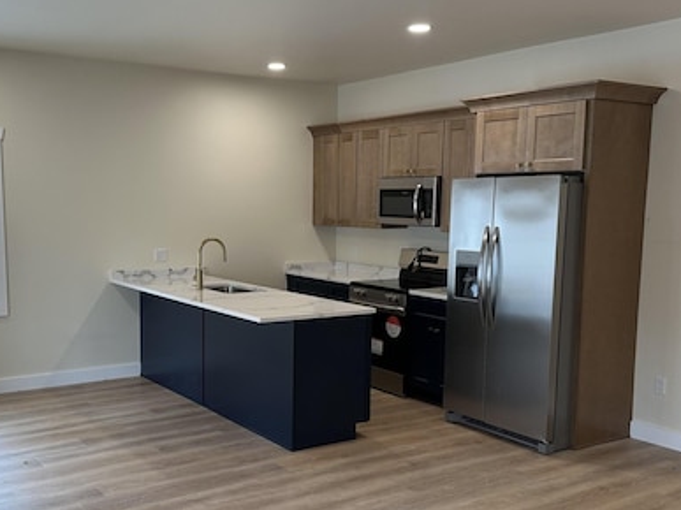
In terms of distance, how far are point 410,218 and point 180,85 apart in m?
2.31

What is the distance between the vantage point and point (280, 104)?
285 inches

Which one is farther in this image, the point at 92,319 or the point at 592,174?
the point at 92,319

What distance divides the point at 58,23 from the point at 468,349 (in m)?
3.44

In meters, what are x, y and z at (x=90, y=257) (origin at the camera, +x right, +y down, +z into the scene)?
(-2.09, 0.02, 6.21)

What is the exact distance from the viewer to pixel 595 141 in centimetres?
474

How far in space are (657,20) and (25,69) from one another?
4490 millimetres

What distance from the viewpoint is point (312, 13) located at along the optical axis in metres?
4.63

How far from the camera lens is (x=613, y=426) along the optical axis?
16.7 feet

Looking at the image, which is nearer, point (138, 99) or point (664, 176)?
point (664, 176)

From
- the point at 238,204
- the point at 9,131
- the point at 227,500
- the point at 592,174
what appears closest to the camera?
the point at 227,500

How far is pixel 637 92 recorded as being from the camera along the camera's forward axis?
4.85 m

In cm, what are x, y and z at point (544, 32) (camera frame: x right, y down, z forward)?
(135, -147, 527)

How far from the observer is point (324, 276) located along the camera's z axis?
23.7ft

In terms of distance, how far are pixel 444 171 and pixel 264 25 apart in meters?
1.97

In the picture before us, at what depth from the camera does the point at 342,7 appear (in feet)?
14.9

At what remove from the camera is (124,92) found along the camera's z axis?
6.31 m

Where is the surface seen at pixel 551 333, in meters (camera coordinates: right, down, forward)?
(1.28, 0.48, 4.72)

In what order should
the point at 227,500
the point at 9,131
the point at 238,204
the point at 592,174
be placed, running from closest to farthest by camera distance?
the point at 227,500 → the point at 592,174 → the point at 9,131 → the point at 238,204

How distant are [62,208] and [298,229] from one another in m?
2.34

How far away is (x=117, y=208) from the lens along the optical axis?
6314 mm

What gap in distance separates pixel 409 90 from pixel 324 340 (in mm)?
2971
